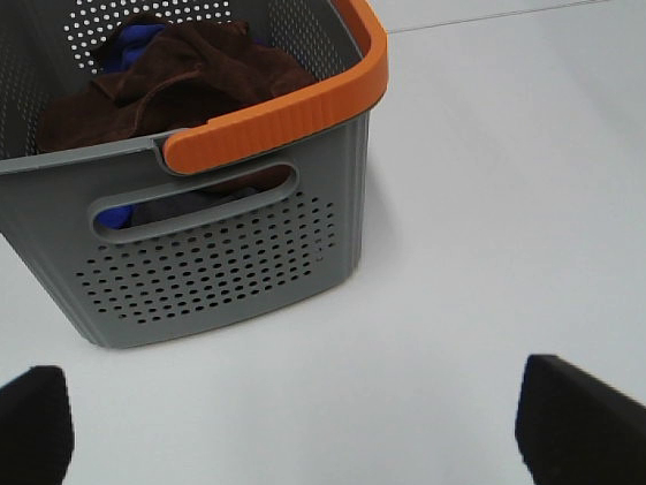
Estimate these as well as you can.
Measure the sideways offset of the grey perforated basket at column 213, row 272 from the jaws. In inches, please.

left by 1.9

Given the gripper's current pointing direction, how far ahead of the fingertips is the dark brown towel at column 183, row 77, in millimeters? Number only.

373

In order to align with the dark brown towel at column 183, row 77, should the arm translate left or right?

left

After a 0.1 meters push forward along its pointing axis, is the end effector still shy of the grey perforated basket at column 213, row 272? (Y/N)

Y.

